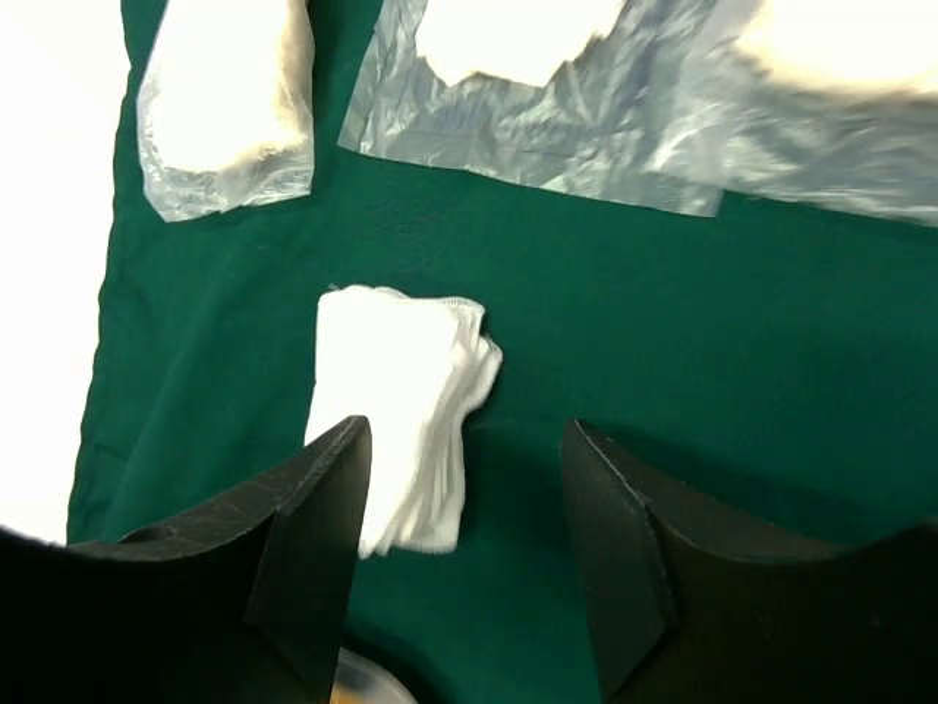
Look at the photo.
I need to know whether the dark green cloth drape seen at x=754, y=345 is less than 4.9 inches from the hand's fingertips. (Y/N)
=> Y
